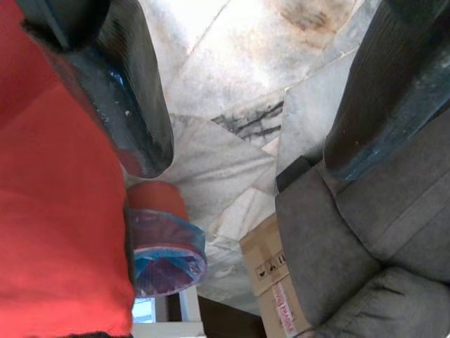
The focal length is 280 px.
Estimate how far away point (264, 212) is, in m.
1.11
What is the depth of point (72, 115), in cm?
36.2
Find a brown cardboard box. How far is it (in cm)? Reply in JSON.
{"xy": [261, 246], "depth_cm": 110.3}
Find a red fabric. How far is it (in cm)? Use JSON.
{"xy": [66, 285], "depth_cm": 26.5}
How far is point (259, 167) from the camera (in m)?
0.93
